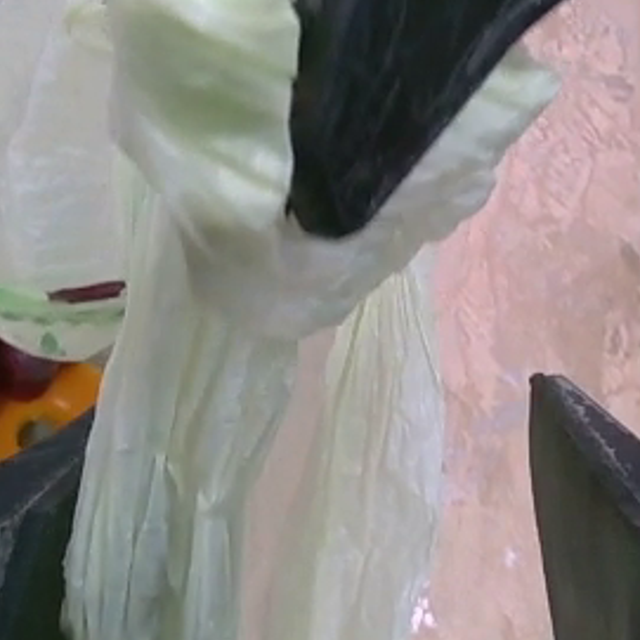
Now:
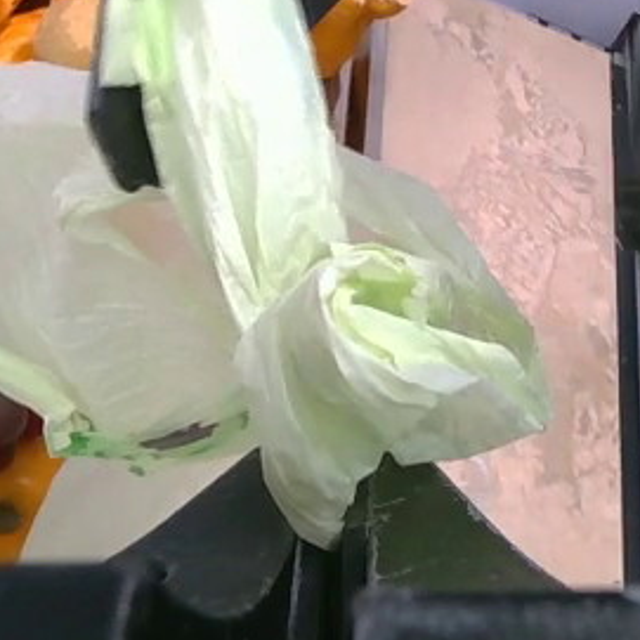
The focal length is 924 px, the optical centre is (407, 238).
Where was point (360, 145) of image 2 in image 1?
hidden
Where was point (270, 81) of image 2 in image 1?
moved
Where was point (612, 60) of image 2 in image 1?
out of view
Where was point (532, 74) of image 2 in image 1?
out of view
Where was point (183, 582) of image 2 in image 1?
on the gripper
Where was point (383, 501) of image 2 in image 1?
on the gripper
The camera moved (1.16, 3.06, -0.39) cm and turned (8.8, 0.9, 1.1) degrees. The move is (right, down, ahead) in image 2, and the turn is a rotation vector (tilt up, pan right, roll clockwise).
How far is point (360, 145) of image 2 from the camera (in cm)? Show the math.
Match in image 1: hidden, so can't triangulate
Depth ≈ 53.8 cm
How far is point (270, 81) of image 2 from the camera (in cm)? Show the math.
Match in image 1: it moved, so can't triangulate
Depth ≈ 11.0 cm
